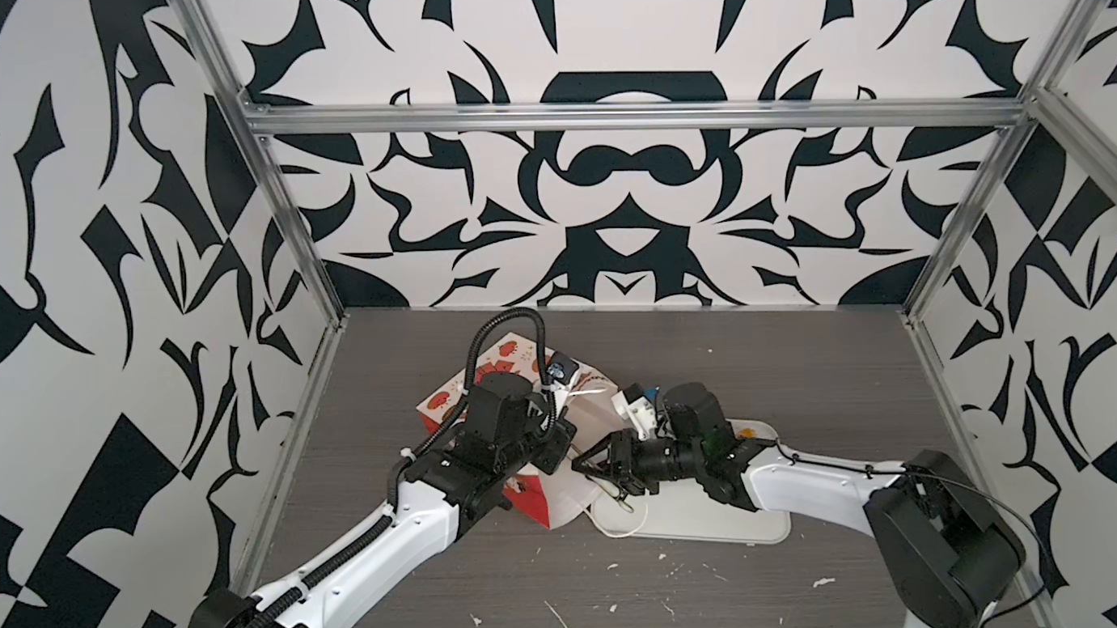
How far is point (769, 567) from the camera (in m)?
0.898
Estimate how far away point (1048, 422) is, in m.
0.914
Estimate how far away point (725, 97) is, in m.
0.948
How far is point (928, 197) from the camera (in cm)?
108.6
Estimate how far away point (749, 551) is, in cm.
91.8
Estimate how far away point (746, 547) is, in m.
0.921
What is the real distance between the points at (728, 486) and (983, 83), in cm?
75.8
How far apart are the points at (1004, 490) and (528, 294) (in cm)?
92.3
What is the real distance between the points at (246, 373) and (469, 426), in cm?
57.0
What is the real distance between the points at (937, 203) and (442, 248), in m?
0.903
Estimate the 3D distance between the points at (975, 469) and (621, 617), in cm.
66.4
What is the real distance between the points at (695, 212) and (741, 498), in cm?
60.2
